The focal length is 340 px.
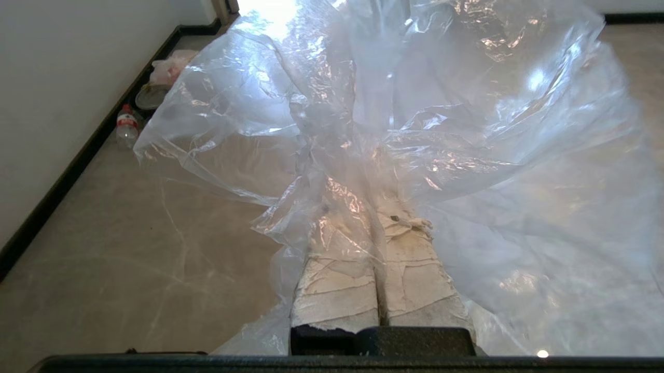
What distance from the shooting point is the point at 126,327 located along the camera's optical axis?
0.76 metres

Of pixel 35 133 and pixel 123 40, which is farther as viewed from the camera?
pixel 123 40

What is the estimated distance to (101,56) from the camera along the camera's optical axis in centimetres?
117.2

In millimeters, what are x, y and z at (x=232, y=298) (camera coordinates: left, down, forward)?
(237, 260, 783)

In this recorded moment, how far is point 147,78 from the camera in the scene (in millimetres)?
1406

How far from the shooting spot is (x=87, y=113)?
43.96 inches

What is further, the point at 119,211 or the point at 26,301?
the point at 119,211

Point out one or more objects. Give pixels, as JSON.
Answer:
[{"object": "trash bag", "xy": [415, 119]}]

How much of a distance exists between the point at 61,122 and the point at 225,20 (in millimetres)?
990

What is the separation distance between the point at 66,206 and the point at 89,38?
1.878ft

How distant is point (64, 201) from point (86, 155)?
178mm

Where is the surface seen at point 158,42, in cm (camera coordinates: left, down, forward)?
(77.9, -64.4, 147.9)

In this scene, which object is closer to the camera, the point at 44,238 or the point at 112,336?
the point at 112,336

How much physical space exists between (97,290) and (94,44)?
84.1 cm

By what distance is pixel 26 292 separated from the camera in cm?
82.7

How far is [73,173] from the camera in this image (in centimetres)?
105.6

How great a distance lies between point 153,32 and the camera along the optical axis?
144.5 centimetres

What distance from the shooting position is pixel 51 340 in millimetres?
748
